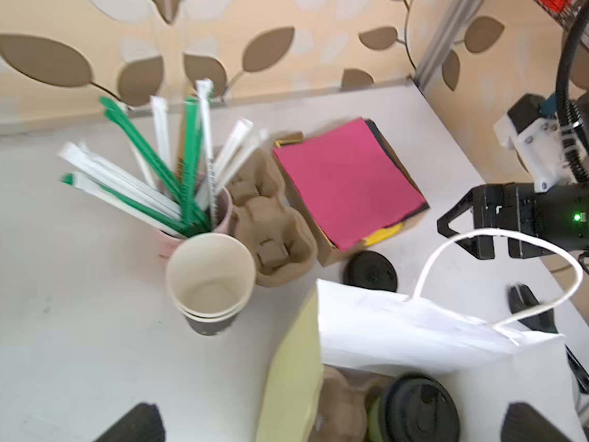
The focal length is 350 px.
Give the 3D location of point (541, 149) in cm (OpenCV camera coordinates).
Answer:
(23.9, -6.4, 30.9)

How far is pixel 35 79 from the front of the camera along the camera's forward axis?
0.557 m

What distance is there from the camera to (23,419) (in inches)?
15.68

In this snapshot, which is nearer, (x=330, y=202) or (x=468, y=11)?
(x=330, y=202)

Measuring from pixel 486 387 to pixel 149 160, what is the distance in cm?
41.5

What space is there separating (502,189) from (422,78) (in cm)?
65.8

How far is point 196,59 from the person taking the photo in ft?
2.048

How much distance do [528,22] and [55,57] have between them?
80.9 cm

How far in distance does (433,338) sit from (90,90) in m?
0.609

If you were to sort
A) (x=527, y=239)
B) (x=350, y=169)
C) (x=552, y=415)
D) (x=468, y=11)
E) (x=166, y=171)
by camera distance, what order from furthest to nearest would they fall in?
(x=468, y=11), (x=350, y=169), (x=166, y=171), (x=527, y=239), (x=552, y=415)

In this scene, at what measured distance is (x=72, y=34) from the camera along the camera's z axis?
0.526 meters

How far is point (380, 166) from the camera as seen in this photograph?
0.607m

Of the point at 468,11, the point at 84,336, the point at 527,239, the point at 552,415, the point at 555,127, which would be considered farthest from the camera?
the point at 468,11

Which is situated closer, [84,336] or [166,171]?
[166,171]

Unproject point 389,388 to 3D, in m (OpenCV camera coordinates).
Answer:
(0.106, 0.171, 0.367)

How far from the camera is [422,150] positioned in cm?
72.8

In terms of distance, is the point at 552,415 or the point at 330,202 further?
the point at 330,202

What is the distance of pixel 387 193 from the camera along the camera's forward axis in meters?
0.582

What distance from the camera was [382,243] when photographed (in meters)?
0.589

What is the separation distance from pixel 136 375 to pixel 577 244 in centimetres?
48.1

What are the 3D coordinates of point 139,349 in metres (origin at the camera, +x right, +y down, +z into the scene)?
(-0.185, 0.147, 0.449)

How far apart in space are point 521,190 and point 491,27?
584 mm

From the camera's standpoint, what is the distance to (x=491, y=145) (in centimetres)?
76.2
